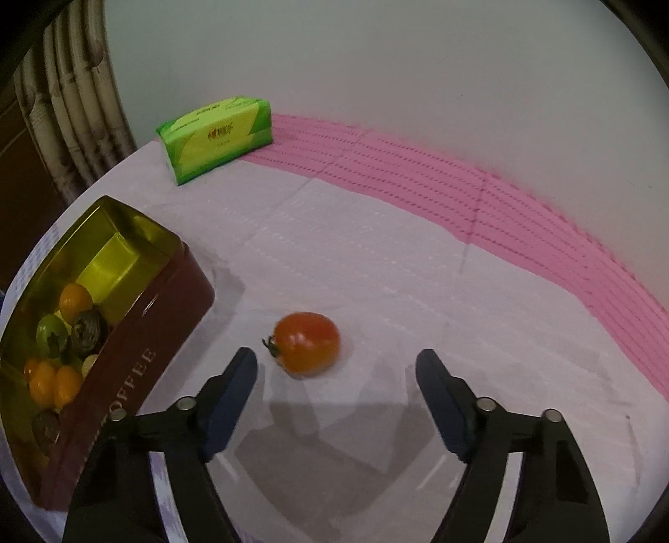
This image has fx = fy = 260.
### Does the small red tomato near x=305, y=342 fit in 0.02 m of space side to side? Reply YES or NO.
NO

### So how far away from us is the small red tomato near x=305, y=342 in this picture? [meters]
0.118

